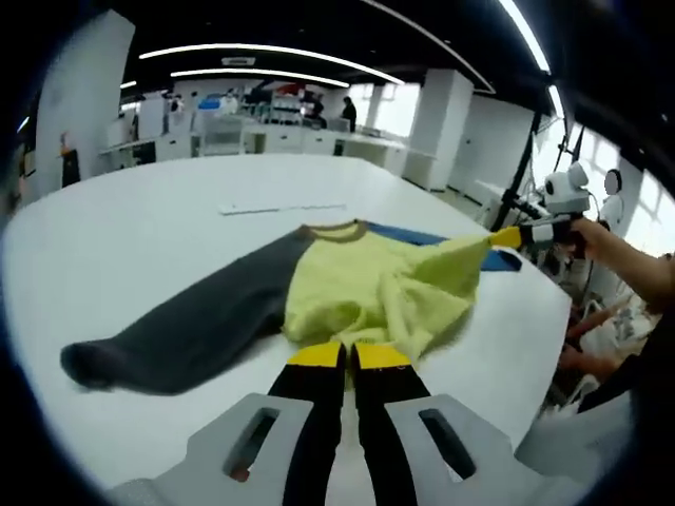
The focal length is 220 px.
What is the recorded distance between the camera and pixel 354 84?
5400 mm

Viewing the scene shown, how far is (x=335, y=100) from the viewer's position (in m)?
5.394

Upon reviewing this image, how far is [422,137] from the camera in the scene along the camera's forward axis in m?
3.909

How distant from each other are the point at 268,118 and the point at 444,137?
162.42 inches

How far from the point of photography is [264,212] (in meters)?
0.445

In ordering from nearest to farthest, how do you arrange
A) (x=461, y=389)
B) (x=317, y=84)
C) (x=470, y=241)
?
1. (x=461, y=389)
2. (x=470, y=241)
3. (x=317, y=84)

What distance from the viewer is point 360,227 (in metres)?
0.459

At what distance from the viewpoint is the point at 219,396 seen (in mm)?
141

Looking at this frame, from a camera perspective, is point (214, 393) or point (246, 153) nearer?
point (214, 393)

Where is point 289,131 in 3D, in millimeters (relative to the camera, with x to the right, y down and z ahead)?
(-614, -1257, 2115)

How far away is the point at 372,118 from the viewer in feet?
17.409

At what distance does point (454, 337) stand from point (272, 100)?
20.159 ft

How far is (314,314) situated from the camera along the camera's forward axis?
0.731 ft

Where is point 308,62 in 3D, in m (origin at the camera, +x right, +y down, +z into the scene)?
(-0.985, -4.780, 4.226)

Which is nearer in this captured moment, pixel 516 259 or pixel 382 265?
pixel 382 265

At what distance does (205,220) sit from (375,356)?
1.367ft

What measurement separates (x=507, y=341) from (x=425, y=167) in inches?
163.20

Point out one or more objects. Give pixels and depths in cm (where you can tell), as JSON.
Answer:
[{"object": "thin pale strip", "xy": [280, 208], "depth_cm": 47.3}, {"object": "white table", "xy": [127, 221]}, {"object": "grey sleeve", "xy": [179, 327], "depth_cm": 18.3}]
